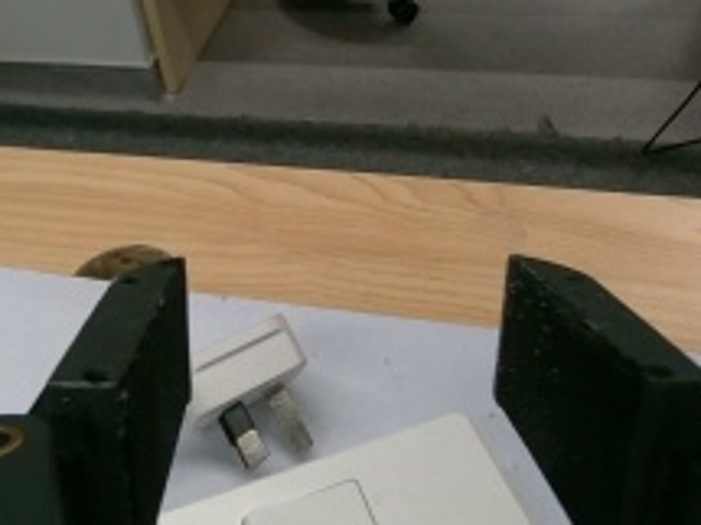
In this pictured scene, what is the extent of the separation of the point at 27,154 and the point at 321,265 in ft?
0.59

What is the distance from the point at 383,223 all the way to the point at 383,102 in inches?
47.43

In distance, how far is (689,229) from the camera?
0.30m

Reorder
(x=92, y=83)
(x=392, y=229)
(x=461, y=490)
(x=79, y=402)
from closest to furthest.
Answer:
(x=79, y=402) < (x=461, y=490) < (x=392, y=229) < (x=92, y=83)

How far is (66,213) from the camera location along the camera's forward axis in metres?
0.33

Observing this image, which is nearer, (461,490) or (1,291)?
(461,490)

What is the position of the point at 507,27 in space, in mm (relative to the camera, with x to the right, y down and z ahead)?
(353, -537, 1659)

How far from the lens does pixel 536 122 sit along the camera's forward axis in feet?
4.61

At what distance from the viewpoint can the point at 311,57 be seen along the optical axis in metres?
1.61

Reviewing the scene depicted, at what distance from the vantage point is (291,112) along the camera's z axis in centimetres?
146.2

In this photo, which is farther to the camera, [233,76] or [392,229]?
[233,76]

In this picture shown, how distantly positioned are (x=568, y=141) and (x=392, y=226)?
113.8 cm

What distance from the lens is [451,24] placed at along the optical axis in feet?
5.51

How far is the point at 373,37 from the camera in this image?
165.6 centimetres

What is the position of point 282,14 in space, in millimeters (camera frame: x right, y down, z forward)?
(-173, -615, 1753)

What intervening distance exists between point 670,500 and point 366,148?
1309mm

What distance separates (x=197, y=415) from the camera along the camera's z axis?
0.614 ft

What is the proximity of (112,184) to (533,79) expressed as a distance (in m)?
1.31

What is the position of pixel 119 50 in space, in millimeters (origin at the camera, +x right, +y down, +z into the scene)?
(-482, -441, 1437)

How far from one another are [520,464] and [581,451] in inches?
4.79

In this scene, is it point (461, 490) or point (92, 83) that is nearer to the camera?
point (461, 490)

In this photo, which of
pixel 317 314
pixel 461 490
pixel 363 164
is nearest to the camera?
pixel 461 490

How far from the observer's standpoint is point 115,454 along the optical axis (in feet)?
0.24
